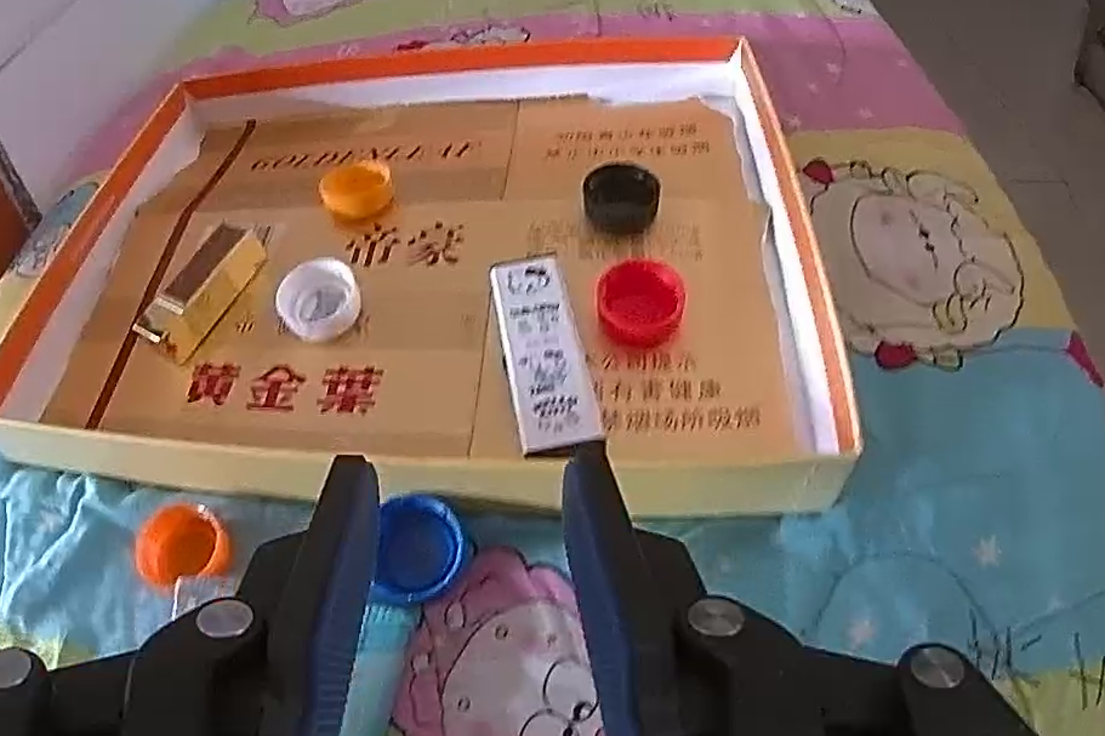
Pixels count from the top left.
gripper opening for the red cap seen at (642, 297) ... 0.031 m.
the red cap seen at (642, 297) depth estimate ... 0.255 m.
